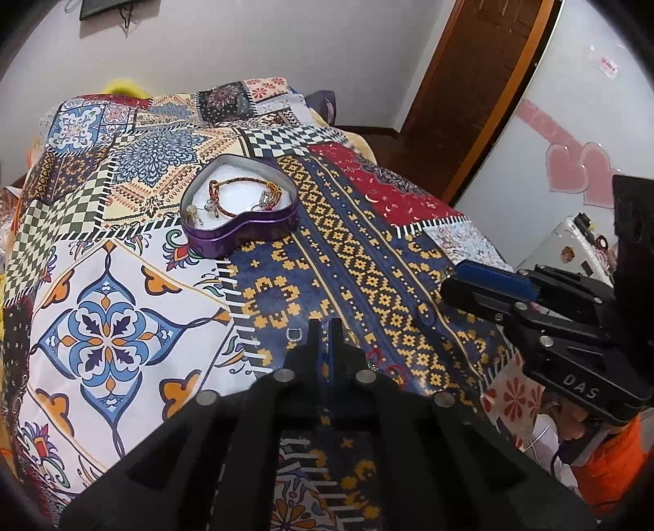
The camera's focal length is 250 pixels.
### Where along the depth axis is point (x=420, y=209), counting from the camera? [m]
Its depth is about 0.271 meters.

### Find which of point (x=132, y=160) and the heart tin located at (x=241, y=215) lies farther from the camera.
Point (x=132, y=160) is farther.

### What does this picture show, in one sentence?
A black robotic gripper reaches over a patchwork-patterned cloth on which an open container with a bracelet inside is resting, in a room with a wooden door.

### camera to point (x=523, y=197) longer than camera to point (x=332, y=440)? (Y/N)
Y

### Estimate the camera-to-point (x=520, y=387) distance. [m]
About 0.154 meters from the camera.

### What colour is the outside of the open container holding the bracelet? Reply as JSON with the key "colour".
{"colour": "purple"}

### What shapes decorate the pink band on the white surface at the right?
The pink band is decorated with heart shapes.

